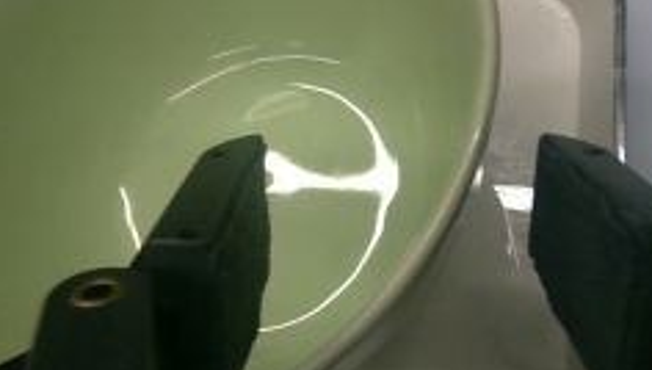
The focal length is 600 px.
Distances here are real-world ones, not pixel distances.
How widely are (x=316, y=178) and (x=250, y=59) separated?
0.037m

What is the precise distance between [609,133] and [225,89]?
9.5 centimetres

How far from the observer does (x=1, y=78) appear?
0.136 m

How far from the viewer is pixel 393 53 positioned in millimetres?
135

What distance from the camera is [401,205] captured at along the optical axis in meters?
0.140

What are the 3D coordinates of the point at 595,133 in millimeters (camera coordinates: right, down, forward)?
(61, -12, 133)

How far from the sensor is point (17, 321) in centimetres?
12.2

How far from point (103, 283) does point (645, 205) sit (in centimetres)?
6.4

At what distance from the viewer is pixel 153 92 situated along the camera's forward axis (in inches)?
6.23

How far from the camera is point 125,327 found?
0.062 m

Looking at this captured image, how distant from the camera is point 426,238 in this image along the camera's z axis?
0.074m

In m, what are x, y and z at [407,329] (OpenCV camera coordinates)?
(0.018, 0.032, 0.136)

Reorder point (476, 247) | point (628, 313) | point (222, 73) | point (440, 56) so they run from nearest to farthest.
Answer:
point (628, 313) < point (440, 56) < point (476, 247) < point (222, 73)

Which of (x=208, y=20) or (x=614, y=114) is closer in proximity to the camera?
(x=614, y=114)

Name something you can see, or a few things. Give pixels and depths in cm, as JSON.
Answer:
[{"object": "bowl", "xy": [180, 73], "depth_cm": 15.9}, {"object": "dish", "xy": [573, 48], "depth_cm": 15.0}]

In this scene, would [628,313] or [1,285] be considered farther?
[1,285]

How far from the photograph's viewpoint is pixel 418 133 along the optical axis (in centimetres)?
13.6

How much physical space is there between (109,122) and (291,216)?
0.053m
